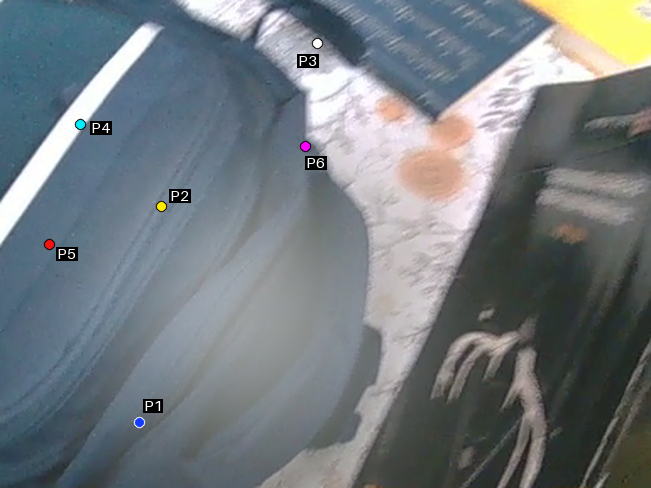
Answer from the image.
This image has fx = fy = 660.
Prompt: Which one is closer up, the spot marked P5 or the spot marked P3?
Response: The spot marked P5 is closest.

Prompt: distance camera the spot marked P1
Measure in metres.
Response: I'd estimate 0.232 m.

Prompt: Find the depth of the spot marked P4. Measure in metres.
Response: Around 0.300 m.

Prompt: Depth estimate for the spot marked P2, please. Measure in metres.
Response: Approximately 0.284 m.

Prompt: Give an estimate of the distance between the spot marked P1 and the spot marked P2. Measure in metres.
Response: Just about 0.096 m.

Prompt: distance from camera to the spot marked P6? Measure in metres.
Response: Close to 0.307 m.

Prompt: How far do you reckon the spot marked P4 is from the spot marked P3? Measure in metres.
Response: Around 0.202 m, point to point.

